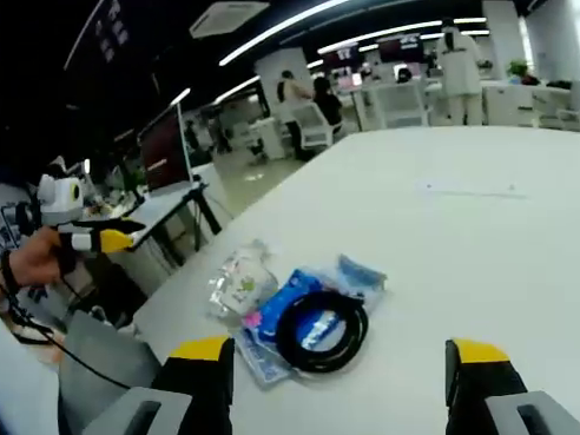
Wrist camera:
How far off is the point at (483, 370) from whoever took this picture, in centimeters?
5.7 centimeters
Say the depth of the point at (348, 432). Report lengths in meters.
0.174 meters
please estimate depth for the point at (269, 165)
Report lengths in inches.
155.6 inches
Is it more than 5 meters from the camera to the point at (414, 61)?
no
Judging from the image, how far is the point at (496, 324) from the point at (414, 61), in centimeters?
344.9 centimeters
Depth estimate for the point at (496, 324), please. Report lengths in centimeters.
19.3 centimeters
